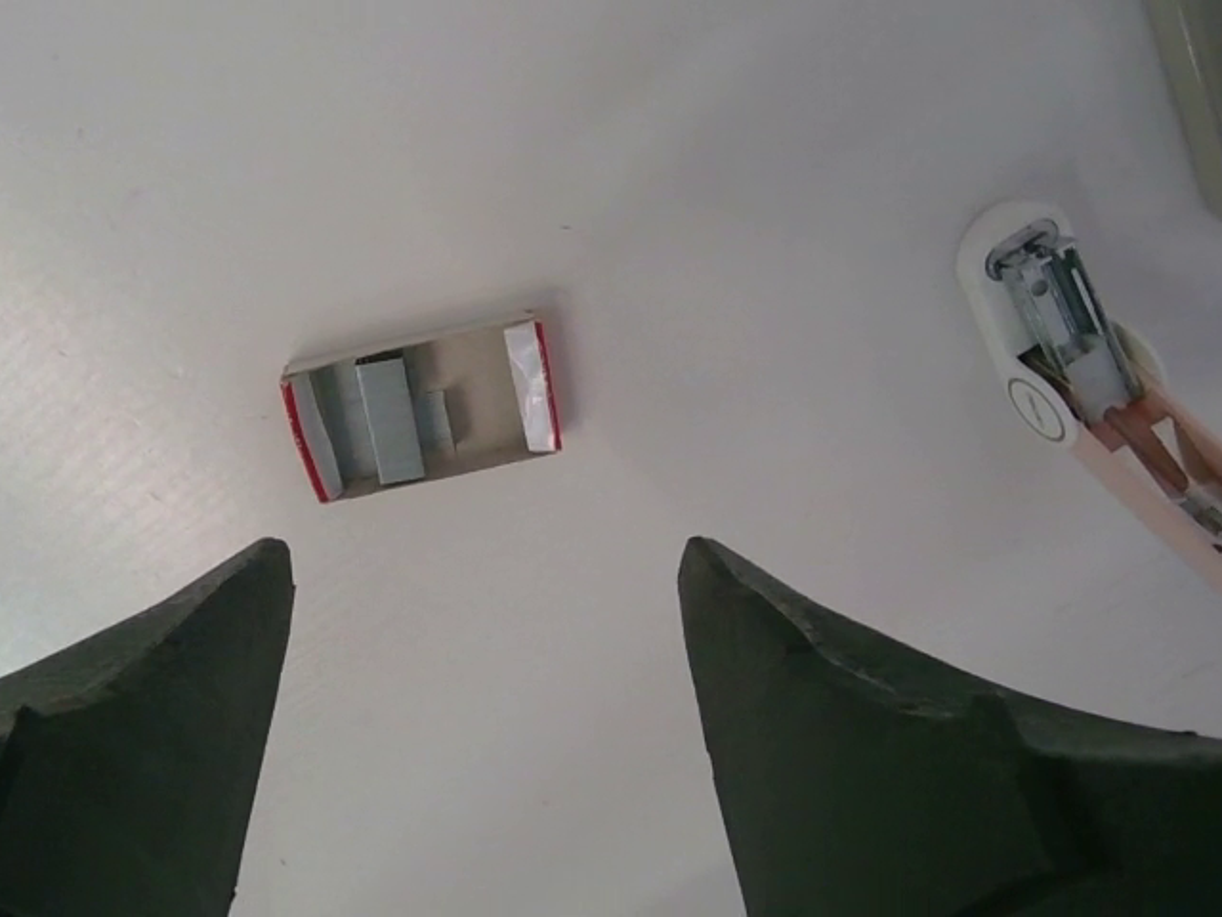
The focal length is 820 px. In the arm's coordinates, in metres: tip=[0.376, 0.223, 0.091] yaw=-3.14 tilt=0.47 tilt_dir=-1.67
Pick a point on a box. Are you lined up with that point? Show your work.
Box: pixel (422, 409)
Going straight down, the gripper lands at: (468, 397)
Offset right in the image ≈ -0.013 m
Offset up in the image ≈ -0.003 m
Image right, in the arm's axes = (cos(yaw), sin(yaw)) = (cos(-3.14), sin(-3.14)) = (-1.000, -0.002)
Image up, in the arm's axes = (-sin(yaw), cos(yaw)) = (0.002, -1.000)
Move = offset right · image right + offset up · image up = -0.013 · (-1.000, -0.002) + (-0.003) · (0.002, -1.000) = (0.013, 0.003) m
New position = tip + move = (0.376, 0.223) + (0.013, 0.003) = (0.389, 0.226) m
Length of the move = √(0.013² + 0.003²) = 0.013 m
Lined up (within 0.02 m)? 0.013 < 0.02, so yes
